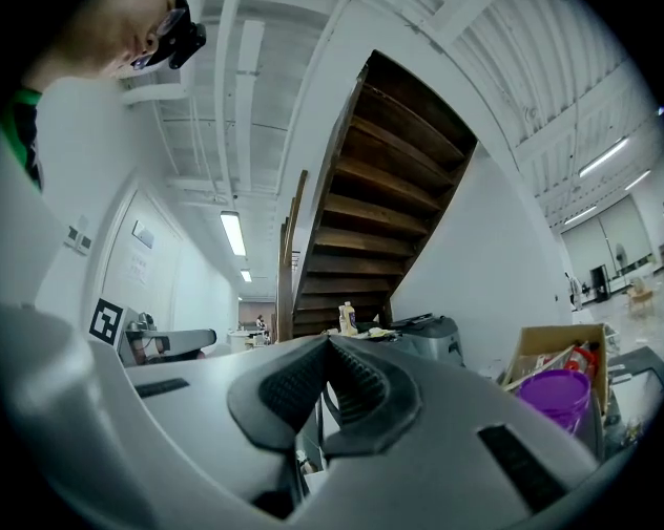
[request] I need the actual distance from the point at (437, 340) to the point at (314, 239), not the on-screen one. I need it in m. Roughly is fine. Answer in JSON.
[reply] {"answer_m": 1.18}
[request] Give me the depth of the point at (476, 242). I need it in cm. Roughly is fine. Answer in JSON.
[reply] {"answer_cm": 113}
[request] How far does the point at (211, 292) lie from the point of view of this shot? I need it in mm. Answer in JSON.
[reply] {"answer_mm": 2731}
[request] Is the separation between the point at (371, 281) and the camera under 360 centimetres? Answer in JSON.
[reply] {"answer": true}
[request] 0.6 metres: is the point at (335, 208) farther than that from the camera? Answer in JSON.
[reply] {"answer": true}
